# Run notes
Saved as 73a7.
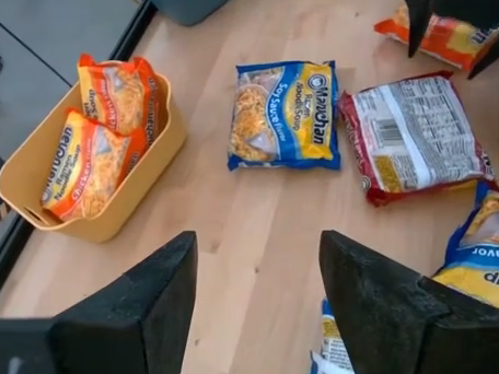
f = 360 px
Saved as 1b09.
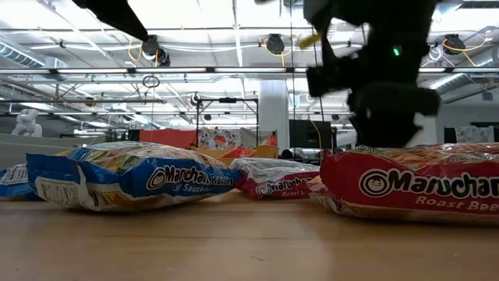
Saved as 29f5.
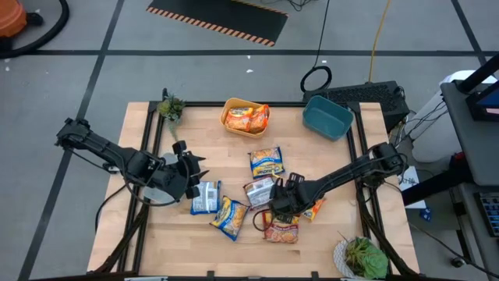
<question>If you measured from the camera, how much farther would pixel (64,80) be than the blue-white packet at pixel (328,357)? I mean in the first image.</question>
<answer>about 1.84 m</answer>
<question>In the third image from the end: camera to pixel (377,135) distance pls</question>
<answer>about 0.32 m</answer>
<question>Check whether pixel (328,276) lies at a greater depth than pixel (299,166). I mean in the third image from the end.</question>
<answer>no</answer>
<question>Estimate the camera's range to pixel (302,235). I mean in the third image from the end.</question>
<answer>about 0.34 m</answer>
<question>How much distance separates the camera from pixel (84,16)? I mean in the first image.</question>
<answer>about 2.44 m</answer>
